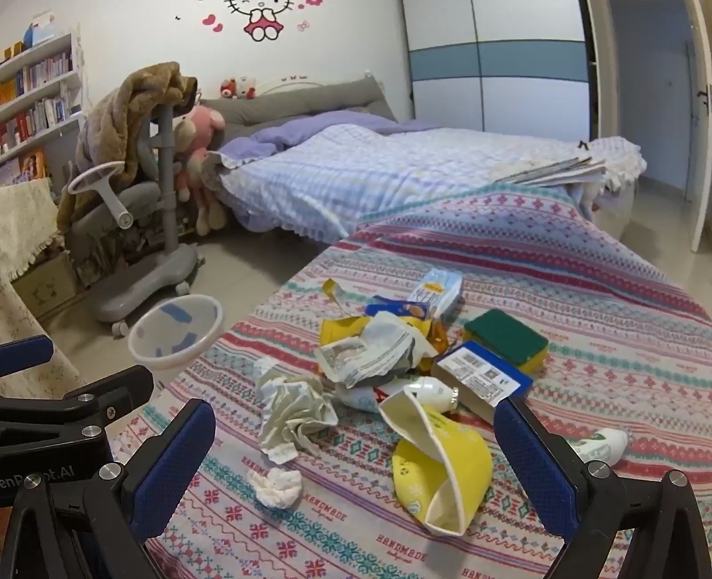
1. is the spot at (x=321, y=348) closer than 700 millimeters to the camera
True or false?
True.
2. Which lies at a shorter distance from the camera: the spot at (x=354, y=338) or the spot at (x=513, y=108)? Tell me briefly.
The spot at (x=354, y=338) is the nearer one.
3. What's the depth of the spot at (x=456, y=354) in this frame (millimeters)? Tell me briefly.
Close to 305 millimeters.
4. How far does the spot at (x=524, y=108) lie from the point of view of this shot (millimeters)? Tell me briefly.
The spot at (x=524, y=108) sits about 1728 millimeters away.
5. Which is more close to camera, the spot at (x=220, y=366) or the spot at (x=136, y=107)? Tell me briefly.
The spot at (x=220, y=366) is in front.
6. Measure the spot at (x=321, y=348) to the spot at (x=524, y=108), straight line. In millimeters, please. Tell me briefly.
The distance is about 2472 millimeters.
